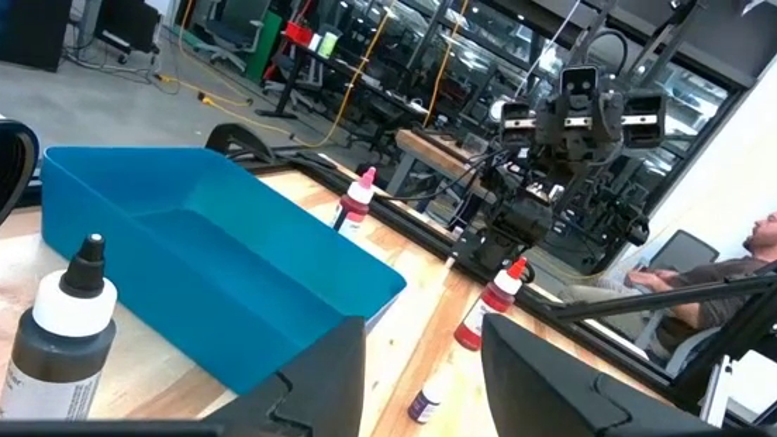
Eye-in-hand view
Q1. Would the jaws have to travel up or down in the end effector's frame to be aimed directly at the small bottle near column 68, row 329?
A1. down

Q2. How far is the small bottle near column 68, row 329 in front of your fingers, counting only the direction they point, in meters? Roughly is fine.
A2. 0.06 meters

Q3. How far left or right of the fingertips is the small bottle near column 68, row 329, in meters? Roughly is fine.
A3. 0.13 meters to the left

